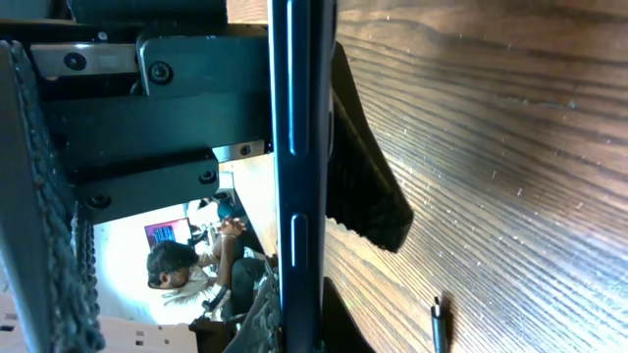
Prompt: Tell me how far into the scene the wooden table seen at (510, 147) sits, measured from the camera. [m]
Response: I'd say 0.125 m.

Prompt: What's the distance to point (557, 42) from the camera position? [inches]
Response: Roughly 4.1 in from the viewpoint.

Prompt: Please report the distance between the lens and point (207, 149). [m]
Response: About 0.130 m.

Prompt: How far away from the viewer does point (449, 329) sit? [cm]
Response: 17.6 cm from the camera.

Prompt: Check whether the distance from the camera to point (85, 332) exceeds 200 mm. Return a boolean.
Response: false

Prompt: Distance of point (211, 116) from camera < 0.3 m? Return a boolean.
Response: true

